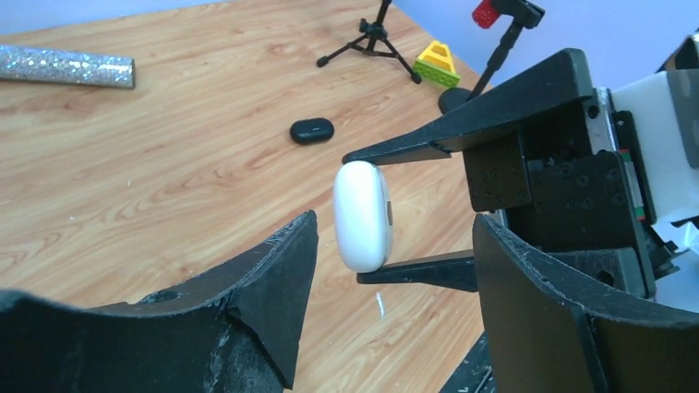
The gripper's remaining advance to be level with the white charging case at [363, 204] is 2 centimetres.
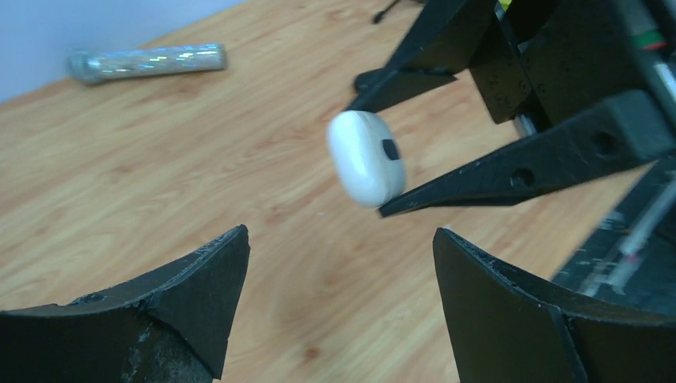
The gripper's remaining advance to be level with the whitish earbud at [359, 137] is 5 centimetres.
